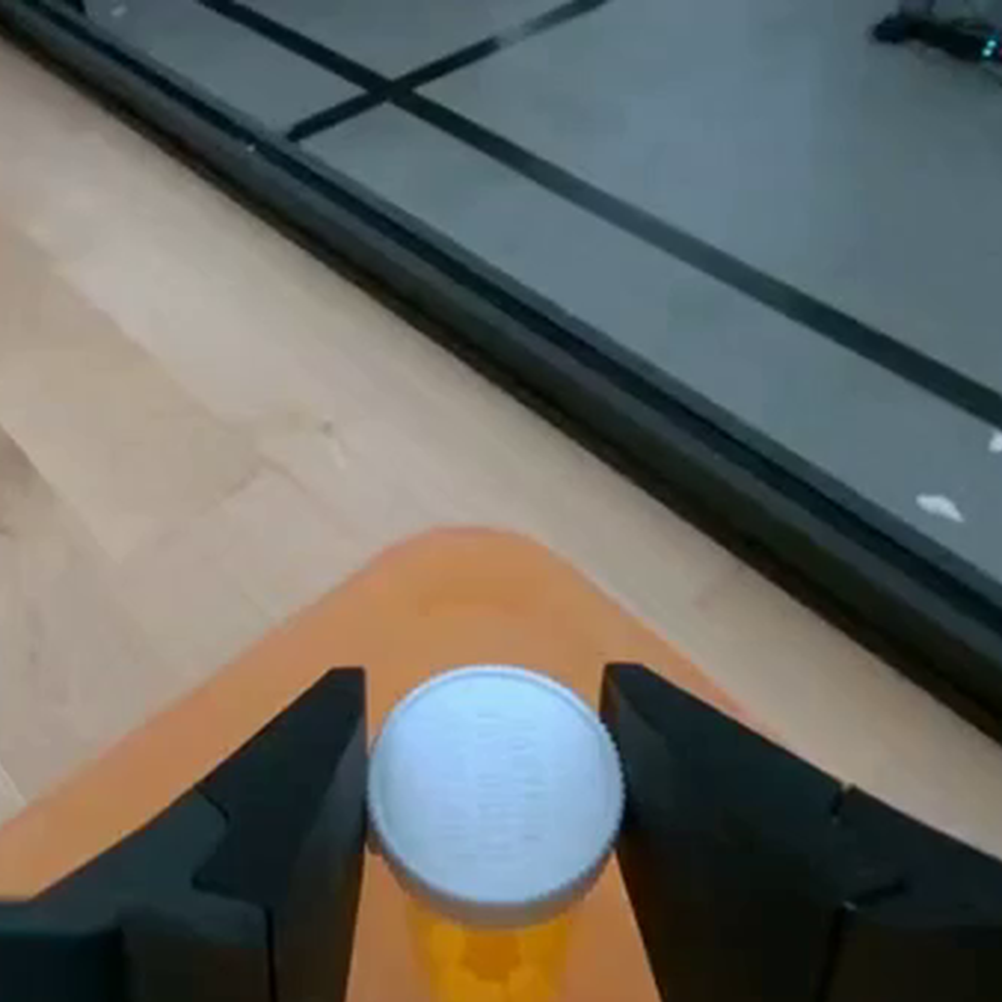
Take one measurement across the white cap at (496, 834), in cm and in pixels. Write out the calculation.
True span ≈ 2.5 cm
Endpoints: (496, 668), (496, 926)
Apparent span = 926 - 668 = 258 px
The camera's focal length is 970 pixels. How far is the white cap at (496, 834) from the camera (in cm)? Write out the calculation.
Depth = focal length * true span / apparent span = 970 * 2.5 / 258 = 9.4 cm
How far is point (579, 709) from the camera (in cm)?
9.8
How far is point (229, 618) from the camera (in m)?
0.223
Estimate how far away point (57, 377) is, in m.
0.281
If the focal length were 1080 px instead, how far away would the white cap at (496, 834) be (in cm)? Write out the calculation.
Depth = focal length * true span / apparent span = 1080 * 2.5 / 258 = 10.5 cm
